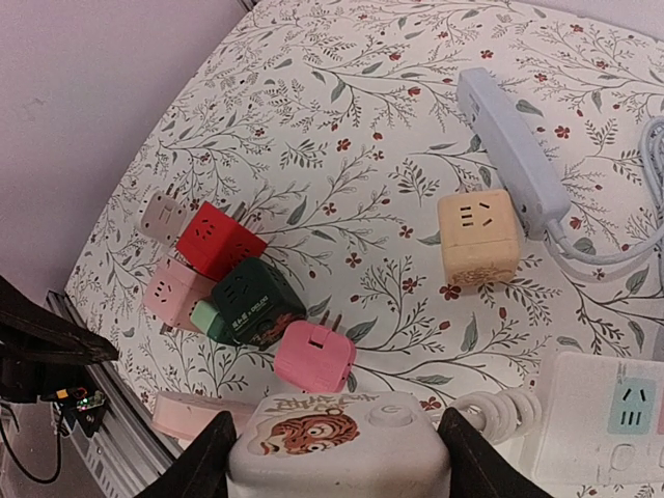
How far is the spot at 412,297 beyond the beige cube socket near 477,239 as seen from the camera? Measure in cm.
Approximately 6.1cm

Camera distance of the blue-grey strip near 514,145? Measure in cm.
Approximately 25.7cm

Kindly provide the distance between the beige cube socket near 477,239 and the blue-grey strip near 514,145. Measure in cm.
Approximately 9.4cm

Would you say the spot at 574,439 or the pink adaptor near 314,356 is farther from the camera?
The pink adaptor near 314,356

